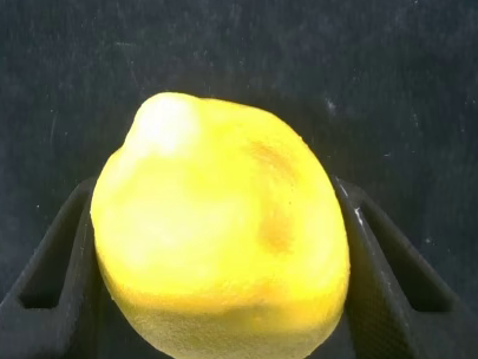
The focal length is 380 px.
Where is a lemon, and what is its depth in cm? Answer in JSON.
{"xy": [222, 249], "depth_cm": 7.6}
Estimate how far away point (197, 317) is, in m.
0.083
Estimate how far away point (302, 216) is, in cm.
8.1
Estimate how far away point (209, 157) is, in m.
0.079
